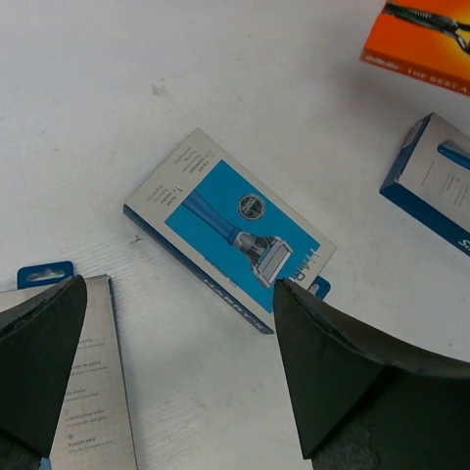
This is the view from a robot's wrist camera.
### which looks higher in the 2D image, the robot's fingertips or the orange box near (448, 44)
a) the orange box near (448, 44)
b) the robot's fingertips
a) the orange box near (448, 44)

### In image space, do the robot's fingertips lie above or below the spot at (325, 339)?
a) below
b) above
b) above

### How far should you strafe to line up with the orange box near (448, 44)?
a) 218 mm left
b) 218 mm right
b) 218 mm right

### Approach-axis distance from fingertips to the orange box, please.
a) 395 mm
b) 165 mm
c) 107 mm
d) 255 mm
d) 255 mm

